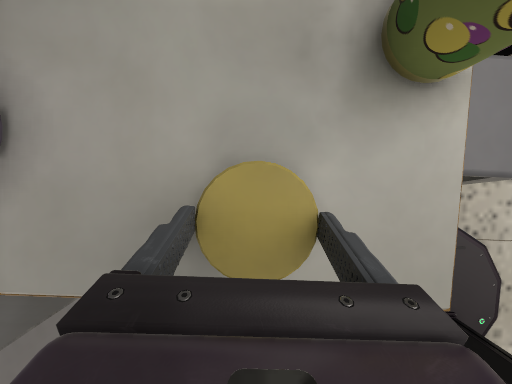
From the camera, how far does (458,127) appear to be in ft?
0.682

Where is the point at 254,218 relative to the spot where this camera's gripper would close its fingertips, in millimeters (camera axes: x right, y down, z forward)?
(-2, -2, -5)

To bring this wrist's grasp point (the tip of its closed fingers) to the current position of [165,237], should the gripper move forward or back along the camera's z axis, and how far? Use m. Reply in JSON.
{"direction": "back", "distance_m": 0.047}

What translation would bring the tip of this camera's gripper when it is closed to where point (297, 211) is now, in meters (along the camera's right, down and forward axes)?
(0.030, -0.007, -0.004)

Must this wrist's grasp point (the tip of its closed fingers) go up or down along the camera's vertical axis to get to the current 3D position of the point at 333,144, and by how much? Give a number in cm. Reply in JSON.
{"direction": "up", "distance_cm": 6.8}

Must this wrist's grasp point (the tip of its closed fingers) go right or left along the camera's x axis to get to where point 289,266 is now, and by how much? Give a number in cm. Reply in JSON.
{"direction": "right", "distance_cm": 2.4}

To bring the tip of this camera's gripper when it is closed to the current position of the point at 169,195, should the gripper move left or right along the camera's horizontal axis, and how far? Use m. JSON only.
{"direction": "left", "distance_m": 0.084}

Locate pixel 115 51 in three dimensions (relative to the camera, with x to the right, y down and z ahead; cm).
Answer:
(-13.0, -13.0, 19.7)

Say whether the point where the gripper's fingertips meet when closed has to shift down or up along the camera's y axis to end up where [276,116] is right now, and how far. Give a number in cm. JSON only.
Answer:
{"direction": "up", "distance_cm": 9.4}

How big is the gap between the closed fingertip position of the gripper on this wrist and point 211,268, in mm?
83

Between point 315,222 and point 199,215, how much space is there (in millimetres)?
86

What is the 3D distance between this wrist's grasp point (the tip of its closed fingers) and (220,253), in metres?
0.037

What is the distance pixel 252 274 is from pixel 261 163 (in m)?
0.083

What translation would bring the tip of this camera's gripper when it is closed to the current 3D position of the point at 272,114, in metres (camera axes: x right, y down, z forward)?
(0.015, -0.096, 0.040)

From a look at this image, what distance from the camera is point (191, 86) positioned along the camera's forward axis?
200mm

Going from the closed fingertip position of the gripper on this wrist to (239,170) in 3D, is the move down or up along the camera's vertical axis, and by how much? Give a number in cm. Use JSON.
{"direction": "up", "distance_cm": 3.7}

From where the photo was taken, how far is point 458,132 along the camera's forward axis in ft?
0.683

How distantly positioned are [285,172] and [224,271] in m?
0.087

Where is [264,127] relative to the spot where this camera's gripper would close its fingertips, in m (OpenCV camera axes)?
(0.007, -0.084, 0.041)

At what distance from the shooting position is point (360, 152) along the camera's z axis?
20.7 centimetres
